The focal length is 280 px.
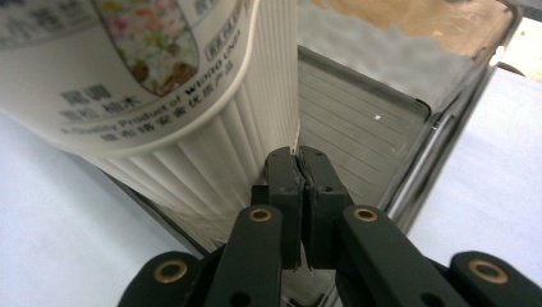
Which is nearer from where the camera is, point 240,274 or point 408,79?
point 240,274

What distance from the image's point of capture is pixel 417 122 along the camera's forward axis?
17.7 cm

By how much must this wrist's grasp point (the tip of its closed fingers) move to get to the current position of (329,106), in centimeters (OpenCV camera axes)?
(3.1, -3.8, 7.6)

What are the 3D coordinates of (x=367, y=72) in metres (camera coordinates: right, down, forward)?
(0.067, -0.056, 0.193)

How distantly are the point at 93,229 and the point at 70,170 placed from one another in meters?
0.048

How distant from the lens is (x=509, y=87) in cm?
18.3

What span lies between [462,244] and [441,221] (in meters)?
0.014

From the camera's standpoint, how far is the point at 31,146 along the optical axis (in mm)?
196

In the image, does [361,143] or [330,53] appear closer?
[361,143]

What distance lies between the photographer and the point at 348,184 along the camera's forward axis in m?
0.163

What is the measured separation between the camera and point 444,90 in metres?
0.164

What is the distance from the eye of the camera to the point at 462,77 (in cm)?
14.6

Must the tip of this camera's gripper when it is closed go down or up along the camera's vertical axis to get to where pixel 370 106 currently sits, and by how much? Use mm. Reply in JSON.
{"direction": "up", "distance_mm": 37}

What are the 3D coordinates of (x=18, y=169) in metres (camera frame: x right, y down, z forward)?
(-0.172, 0.011, 0.189)

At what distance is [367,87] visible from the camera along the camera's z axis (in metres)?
0.192

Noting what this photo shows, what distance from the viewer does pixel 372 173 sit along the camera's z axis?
16.5cm

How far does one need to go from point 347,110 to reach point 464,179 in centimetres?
8.0

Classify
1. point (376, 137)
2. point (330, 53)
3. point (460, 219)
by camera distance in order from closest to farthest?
point (460, 219) < point (376, 137) < point (330, 53)

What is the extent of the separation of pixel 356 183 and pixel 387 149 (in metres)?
0.031

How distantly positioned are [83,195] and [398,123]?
20.6 centimetres

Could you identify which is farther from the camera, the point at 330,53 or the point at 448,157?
the point at 330,53

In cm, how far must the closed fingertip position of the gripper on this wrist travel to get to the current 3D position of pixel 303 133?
7.2

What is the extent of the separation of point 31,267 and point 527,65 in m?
0.364

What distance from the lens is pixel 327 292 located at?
0.425ft

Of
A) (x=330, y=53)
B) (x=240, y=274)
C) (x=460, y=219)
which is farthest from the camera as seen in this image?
(x=330, y=53)

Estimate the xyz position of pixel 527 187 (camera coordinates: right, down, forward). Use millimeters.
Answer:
(144, 19, 155)

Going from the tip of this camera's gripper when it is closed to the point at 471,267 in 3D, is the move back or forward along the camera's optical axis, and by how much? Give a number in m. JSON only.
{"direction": "back", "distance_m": 0.056}
